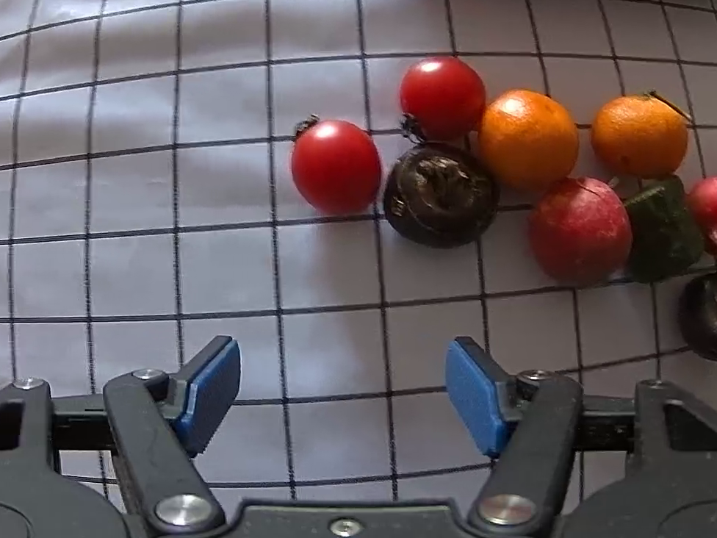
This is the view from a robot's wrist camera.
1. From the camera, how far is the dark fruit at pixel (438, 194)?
7.9 inches
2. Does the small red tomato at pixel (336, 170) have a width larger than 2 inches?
no
